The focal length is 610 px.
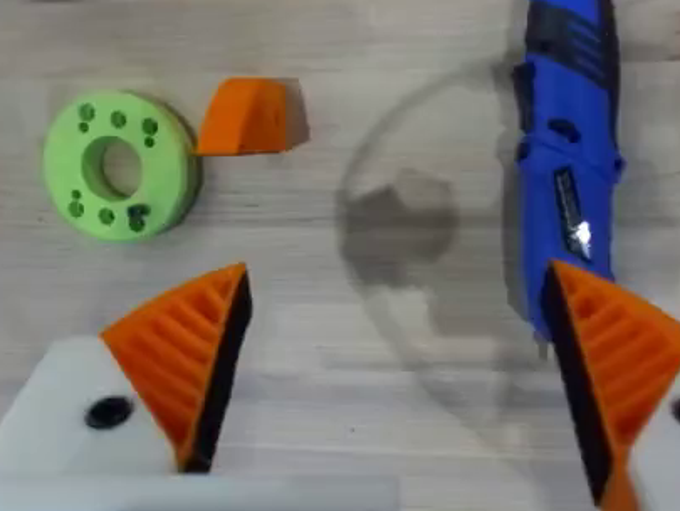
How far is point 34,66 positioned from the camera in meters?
0.387

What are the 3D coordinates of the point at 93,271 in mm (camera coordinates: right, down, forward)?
(-157, 10, 407)

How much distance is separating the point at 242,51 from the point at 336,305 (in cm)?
16.1

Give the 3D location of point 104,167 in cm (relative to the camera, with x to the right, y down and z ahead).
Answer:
(-14.4, -5.4, 38.9)

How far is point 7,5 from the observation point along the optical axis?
38.3cm

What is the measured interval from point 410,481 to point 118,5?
1.126 ft

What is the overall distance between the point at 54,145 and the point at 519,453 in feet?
1.106

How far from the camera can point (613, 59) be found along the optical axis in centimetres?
30.0

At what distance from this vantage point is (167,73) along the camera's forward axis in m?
0.373

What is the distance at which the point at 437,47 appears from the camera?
0.342 metres

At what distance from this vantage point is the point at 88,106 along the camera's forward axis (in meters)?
0.367

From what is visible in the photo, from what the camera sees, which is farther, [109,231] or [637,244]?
[109,231]

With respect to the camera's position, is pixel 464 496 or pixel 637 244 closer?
pixel 637 244

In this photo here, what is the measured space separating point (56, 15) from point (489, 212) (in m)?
0.283

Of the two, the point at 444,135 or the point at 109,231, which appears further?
the point at 109,231

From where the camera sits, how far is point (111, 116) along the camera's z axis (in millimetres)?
365

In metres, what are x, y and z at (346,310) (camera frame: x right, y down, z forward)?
(0.005, 0.034, 0.382)

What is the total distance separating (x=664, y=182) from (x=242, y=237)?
0.819ft

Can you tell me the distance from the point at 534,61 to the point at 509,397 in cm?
19.9

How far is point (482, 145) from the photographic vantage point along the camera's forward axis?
0.348 metres

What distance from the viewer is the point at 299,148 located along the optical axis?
36.8 cm
